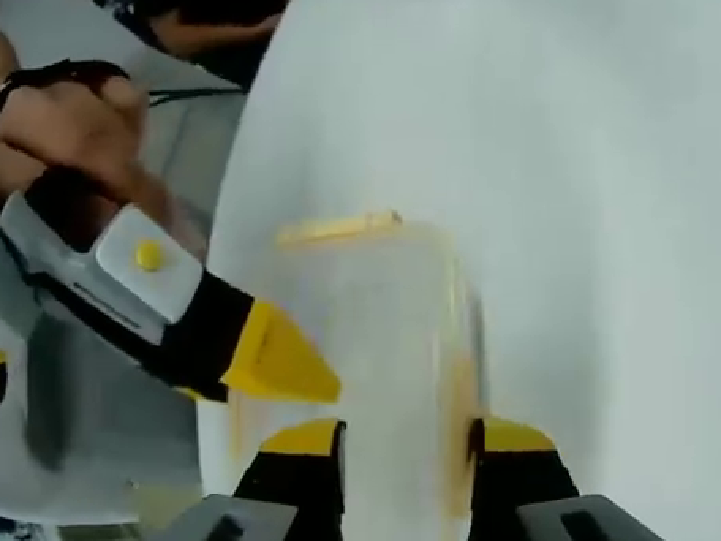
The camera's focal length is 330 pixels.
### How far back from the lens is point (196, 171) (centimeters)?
33.8 cm from the camera.

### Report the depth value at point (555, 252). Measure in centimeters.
About 17.1 cm from the camera.

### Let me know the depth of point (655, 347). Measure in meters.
Maybe 0.130 m.

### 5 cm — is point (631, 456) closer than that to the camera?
No.

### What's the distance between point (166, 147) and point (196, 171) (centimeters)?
Somewhere around 4.8 cm.

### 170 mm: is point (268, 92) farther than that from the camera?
Yes.

